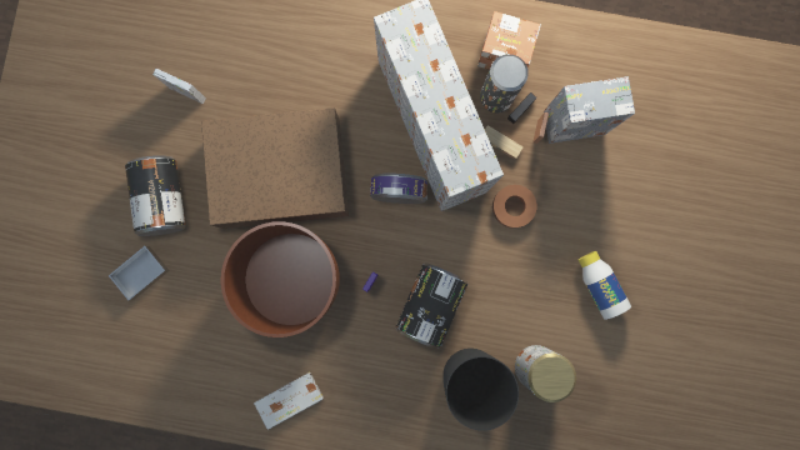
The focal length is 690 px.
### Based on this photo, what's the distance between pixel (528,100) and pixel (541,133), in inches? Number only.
3

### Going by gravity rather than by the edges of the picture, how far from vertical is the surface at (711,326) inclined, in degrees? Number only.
90

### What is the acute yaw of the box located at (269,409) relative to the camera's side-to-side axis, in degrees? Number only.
29

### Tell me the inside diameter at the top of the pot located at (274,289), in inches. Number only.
6

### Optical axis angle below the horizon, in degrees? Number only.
86

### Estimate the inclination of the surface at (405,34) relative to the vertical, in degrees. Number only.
90

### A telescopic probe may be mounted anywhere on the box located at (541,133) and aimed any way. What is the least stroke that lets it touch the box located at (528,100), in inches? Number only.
1

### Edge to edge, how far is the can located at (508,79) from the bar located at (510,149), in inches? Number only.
1

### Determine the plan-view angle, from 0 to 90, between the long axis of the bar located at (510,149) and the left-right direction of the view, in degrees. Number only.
32

